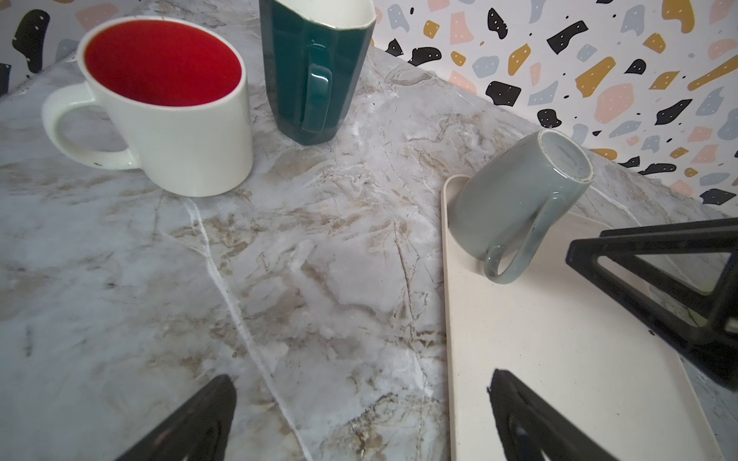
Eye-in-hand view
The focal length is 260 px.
Turning the camera which way, right or left, would fail to move the mug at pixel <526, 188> toward the centre of the frame? -> left
To make space for a caption beside the handle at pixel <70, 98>, away from the marble, should the image be padded on the left or right edge? -> left
Swinging the camera right or left would put the beige tray at pixel <544, 327> farther from the centre of view. Which is it? -> left
In a left-right mirrored copy of this photo, which side shows the mug, right or left? -> left
An instruction says 'move ___ from the handle to reach the marble' in the camera's view. Which word would make it wrong, left or right? -> left
